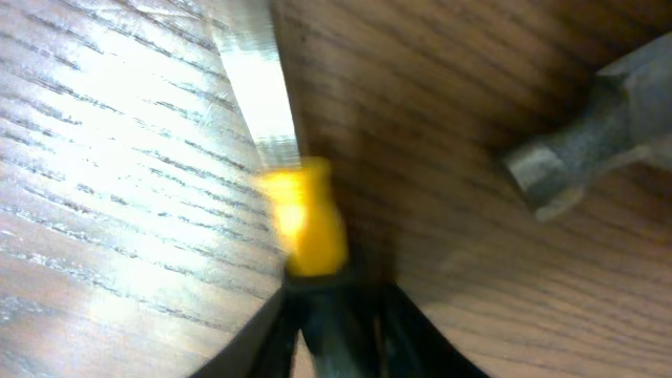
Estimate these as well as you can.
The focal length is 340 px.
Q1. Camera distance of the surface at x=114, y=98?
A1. I'd estimate 2.7 in.

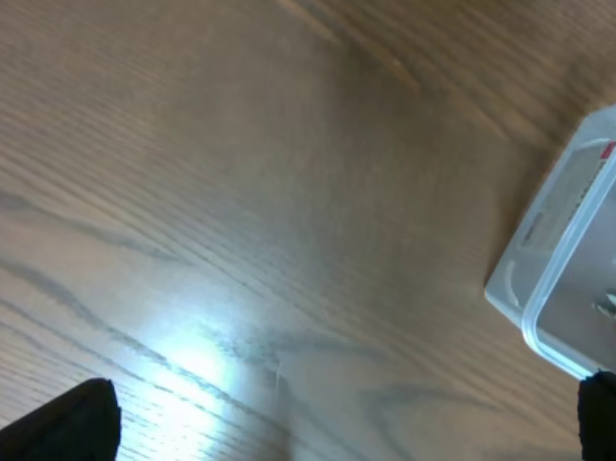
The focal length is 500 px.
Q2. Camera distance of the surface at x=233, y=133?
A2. I'd estimate 13.6 in.

